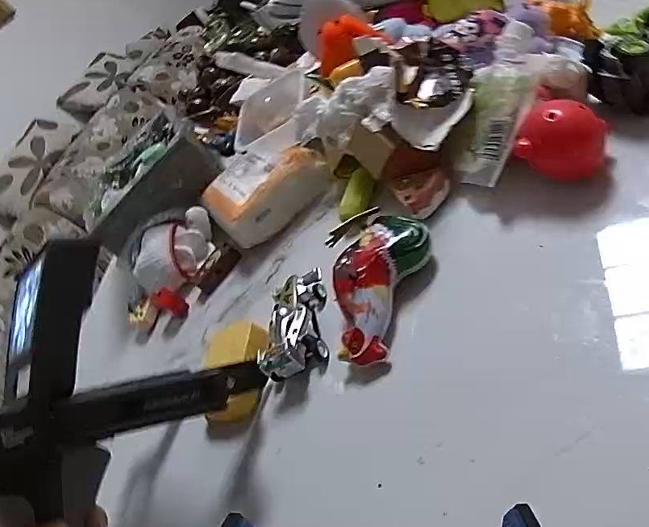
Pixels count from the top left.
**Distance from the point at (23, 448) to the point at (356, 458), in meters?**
0.159 m

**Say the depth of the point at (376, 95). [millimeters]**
317 mm

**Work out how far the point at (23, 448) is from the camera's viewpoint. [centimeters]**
17.7 cm

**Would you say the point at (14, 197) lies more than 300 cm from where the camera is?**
no

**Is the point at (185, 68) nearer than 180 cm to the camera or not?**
no

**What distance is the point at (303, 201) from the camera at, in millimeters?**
408 mm

